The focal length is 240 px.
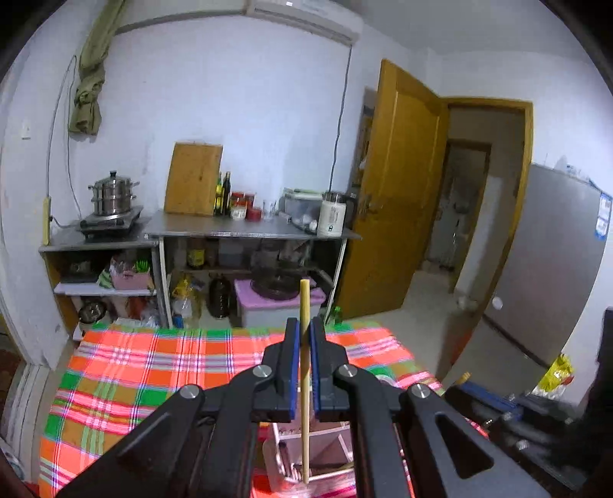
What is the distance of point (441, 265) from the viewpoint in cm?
348.7

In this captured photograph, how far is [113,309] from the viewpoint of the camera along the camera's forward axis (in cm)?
109.0

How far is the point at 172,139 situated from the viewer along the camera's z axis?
112.7 cm

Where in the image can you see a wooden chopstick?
(305, 367)

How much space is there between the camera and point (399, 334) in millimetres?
1717

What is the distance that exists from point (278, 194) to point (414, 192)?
1011 millimetres

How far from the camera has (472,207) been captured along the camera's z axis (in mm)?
3001

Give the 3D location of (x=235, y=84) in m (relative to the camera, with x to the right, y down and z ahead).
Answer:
(-0.424, -1.132, 1.125)

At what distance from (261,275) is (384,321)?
1.112 m

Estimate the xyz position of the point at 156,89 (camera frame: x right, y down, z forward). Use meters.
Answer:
(-0.892, -1.060, 0.929)

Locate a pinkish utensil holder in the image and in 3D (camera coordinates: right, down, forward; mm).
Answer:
[329,448], at (30, 213, 209)

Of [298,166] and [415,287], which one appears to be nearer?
[298,166]

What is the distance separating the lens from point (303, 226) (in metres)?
1.378

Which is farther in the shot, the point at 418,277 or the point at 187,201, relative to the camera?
the point at 418,277

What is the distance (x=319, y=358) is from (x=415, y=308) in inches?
93.45

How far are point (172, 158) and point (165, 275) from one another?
714 millimetres

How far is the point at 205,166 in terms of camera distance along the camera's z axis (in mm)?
1243

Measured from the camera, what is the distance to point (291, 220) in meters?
1.470

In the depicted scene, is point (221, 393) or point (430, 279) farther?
point (430, 279)
